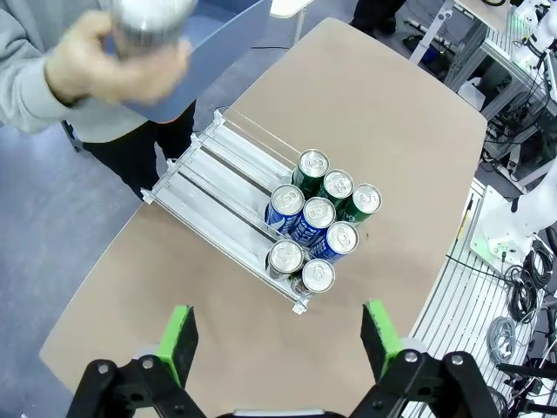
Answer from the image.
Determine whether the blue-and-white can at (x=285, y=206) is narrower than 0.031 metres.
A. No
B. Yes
A. No
